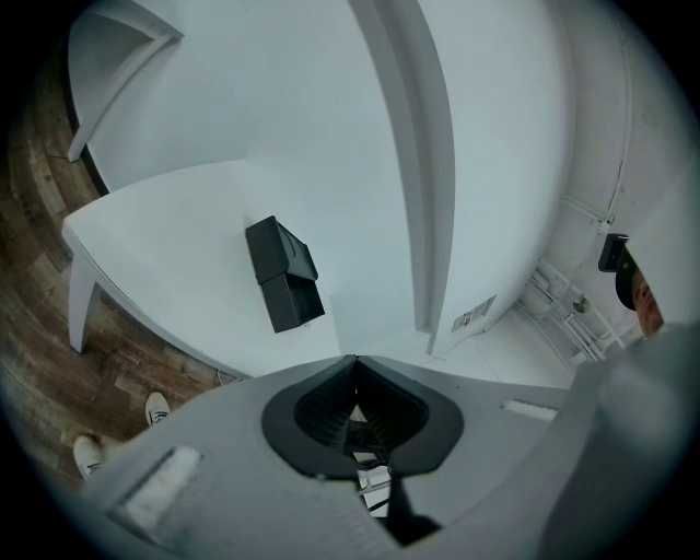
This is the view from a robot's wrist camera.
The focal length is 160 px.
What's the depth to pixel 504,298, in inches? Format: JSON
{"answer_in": 45.8}
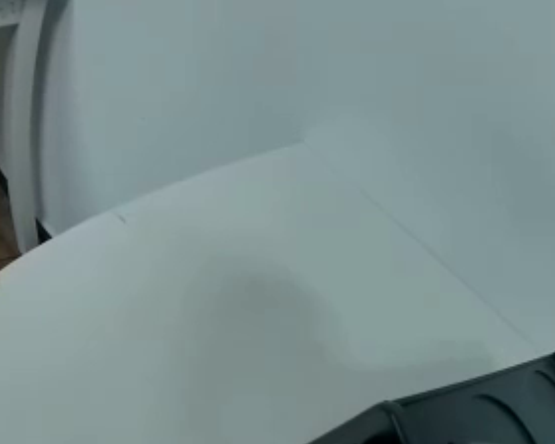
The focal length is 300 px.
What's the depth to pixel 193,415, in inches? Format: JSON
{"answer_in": 6.0}
